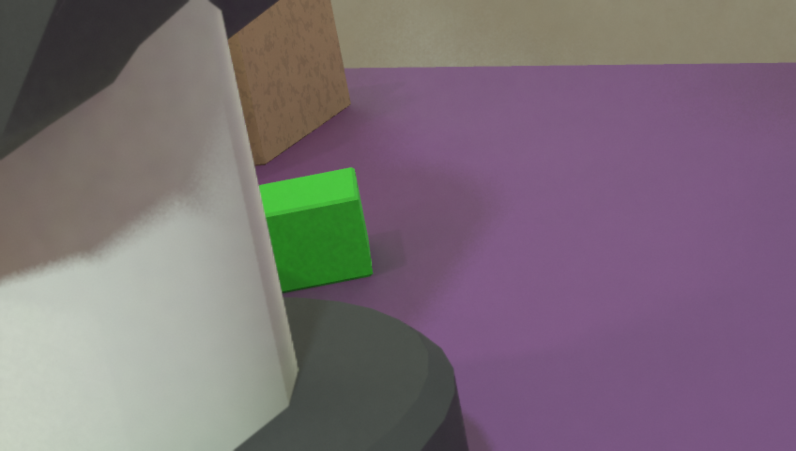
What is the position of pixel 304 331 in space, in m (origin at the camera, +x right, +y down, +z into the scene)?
(-0.018, 0.021, 0.306)

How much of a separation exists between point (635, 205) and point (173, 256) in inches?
10.06

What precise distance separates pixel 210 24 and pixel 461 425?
0.268ft

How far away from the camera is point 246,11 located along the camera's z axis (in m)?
0.285

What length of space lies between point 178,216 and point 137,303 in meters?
0.015

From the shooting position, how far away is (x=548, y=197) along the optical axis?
50.2cm

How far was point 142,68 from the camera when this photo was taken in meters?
0.237

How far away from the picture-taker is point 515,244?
0.459m

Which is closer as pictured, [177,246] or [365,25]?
[177,246]

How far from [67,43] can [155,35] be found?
0.034 m

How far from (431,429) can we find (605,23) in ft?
2.406

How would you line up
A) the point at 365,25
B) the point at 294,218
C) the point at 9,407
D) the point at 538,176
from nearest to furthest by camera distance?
the point at 9,407 → the point at 294,218 → the point at 538,176 → the point at 365,25

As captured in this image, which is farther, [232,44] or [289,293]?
[232,44]

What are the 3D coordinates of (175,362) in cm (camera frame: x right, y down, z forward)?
(-3.5, 2.2, 24.6)

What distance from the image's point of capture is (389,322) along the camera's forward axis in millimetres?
302

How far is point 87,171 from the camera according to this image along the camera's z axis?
0.234 m

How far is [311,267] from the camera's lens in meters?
0.452

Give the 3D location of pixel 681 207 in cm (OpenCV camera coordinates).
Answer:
(8.4, -0.5, 46.4)

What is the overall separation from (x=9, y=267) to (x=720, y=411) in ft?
0.506

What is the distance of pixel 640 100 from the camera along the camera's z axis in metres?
0.618

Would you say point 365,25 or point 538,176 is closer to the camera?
point 538,176

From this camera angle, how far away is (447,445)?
10.28 inches

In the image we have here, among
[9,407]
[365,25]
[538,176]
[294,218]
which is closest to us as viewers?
[9,407]
